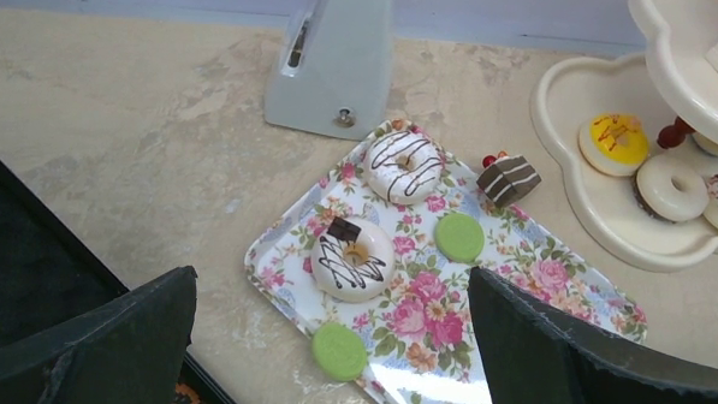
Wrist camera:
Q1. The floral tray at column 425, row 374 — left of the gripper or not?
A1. No.

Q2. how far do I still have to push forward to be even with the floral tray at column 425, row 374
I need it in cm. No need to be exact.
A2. Roughly 6 centimetres.

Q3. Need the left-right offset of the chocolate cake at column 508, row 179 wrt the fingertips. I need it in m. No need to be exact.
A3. Right: 0.14 metres.

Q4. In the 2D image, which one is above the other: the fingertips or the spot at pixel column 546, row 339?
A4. The fingertips.

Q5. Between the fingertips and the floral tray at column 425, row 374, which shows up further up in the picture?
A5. The fingertips.

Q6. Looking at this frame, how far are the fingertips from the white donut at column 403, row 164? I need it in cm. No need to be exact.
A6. Roughly 27 centimetres.

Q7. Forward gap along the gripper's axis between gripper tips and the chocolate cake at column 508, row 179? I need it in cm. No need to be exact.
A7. Roughly 20 centimetres.

